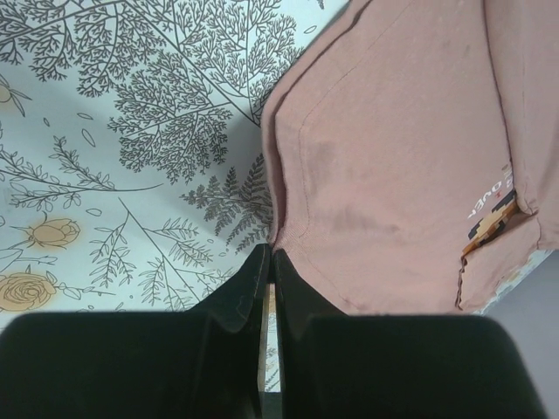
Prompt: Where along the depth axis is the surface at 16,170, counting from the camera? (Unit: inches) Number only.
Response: 5.5

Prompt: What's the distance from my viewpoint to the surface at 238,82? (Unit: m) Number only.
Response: 0.166

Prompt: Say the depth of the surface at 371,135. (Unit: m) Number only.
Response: 0.230

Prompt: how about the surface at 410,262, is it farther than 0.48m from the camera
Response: No.

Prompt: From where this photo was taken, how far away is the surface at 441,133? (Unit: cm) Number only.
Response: 26.9

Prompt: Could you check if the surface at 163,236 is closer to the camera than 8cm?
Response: No.

